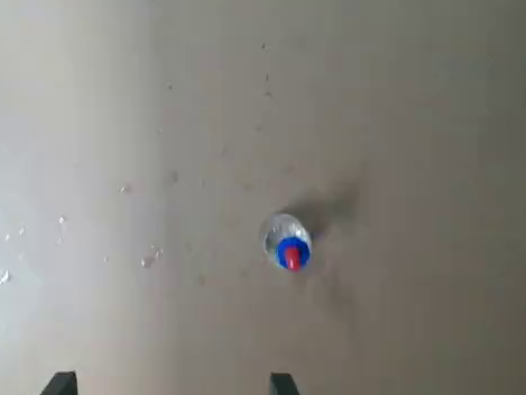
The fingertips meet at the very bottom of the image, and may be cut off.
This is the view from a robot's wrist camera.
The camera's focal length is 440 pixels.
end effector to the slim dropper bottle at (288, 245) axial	30.4 cm
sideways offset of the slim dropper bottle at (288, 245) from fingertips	right: 10.0 cm
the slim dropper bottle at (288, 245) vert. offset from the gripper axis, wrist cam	up: 0.8 cm
